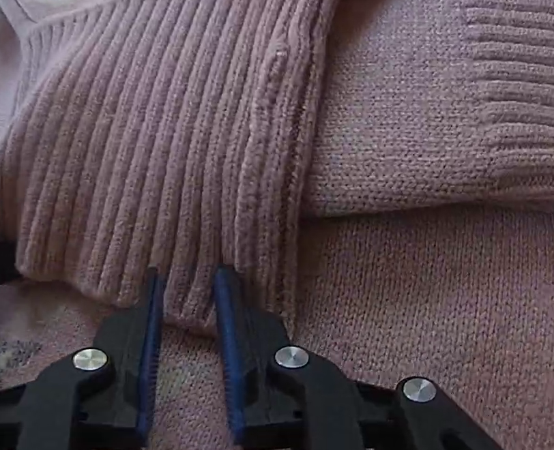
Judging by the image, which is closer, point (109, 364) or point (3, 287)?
point (109, 364)

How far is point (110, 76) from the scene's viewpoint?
138 mm

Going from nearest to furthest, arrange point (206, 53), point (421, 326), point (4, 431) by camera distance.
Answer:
point (4, 431) → point (421, 326) → point (206, 53)

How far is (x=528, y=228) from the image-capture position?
0.331 feet

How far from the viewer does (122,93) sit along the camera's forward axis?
0.440 ft

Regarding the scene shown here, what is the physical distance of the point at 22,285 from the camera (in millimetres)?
142

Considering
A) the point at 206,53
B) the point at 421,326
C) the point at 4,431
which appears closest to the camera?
the point at 4,431

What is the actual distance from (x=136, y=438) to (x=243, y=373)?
0.079 ft

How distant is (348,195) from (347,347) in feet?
0.130

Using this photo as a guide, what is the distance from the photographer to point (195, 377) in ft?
0.364

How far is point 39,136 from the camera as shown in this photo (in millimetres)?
134

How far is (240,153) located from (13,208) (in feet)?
0.305

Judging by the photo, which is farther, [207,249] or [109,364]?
[207,249]

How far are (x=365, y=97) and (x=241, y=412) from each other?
8.9cm

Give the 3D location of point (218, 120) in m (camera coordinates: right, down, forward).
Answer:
(-0.017, -0.031, 0.119)

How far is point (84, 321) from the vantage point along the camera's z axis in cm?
12.7

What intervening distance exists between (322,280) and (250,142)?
1.67 inches

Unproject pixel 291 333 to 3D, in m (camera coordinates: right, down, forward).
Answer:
(0.005, 0.029, 0.108)

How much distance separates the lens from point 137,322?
0.091 m

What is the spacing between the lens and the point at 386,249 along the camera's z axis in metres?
0.111

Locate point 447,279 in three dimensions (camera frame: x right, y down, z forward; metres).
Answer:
(0.045, 0.015, 0.103)

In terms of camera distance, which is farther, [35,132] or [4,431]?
[35,132]

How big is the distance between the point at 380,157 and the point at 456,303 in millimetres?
44
